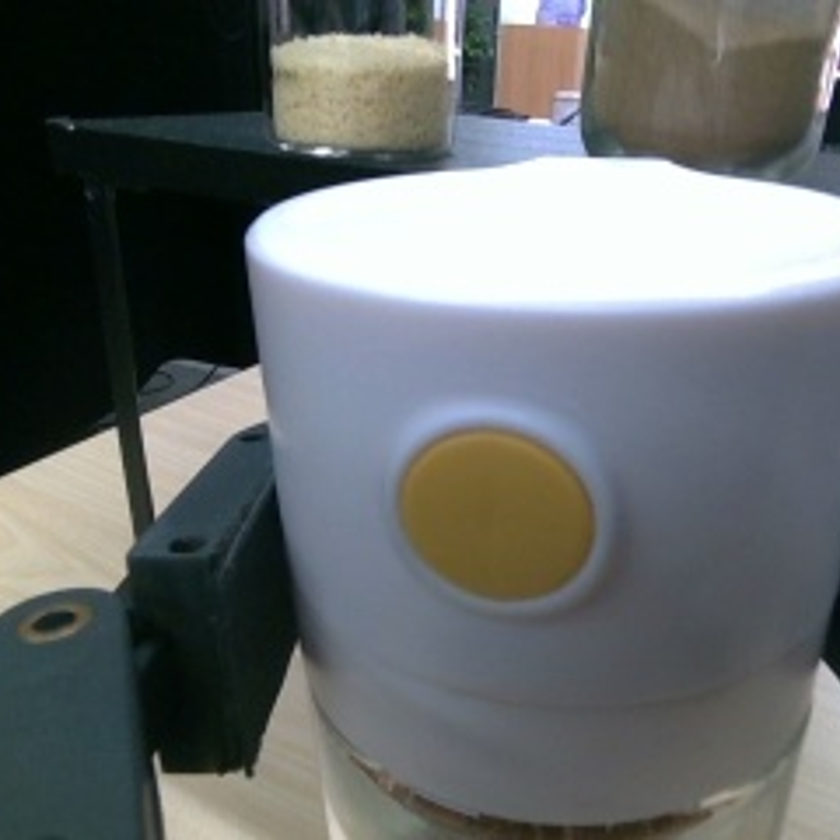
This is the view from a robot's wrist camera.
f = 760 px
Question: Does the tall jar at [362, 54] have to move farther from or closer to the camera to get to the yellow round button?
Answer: Closer.

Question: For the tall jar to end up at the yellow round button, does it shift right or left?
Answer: Right.

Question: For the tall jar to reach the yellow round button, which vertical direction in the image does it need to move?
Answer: Down.

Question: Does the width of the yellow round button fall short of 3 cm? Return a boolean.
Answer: True

